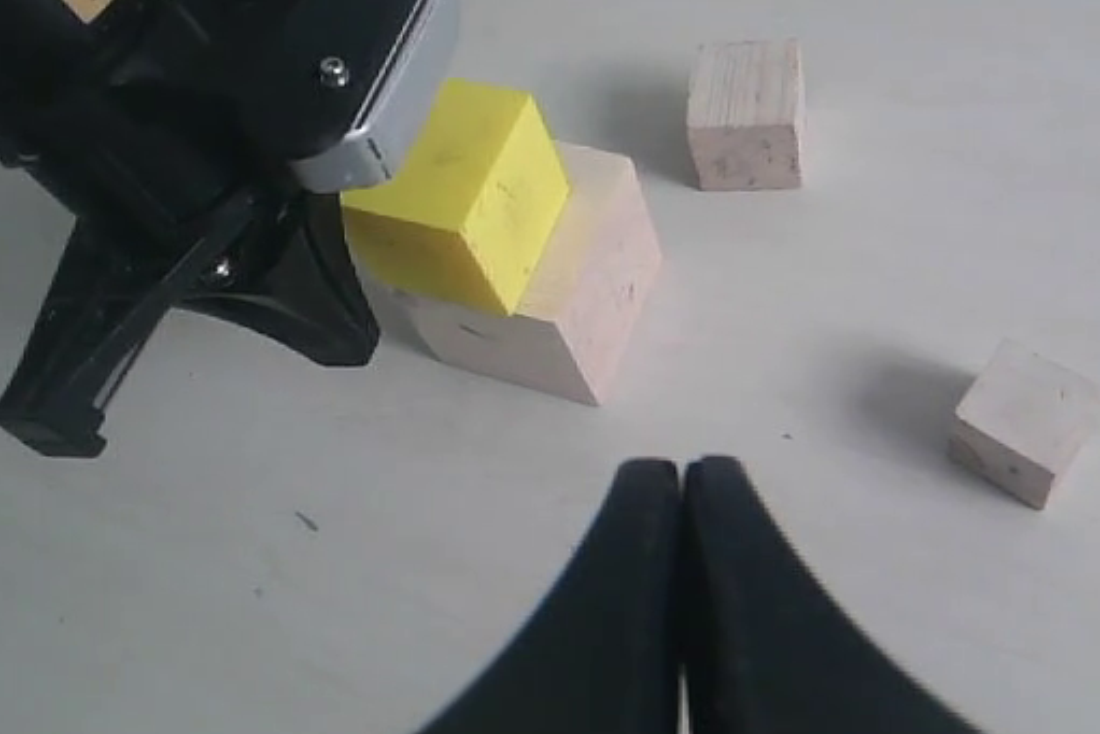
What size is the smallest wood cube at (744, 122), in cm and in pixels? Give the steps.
Real size ≈ 6.7 cm
Endpoints: (744, 44), (744, 188)
Apparent size = 188 - 44 = 144 px
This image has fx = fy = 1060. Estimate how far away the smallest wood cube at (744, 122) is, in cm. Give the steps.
Depth = focal length * real size / apparent size = 1060 * 6.7 / 144 = 49.3 cm
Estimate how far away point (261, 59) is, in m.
0.263
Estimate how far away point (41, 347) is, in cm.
27.2
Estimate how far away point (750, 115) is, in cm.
46.8
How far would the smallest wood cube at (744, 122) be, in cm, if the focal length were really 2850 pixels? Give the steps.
Depth = focal length * real size / apparent size = 2850 * 6.7 / 144 = 132.6 cm
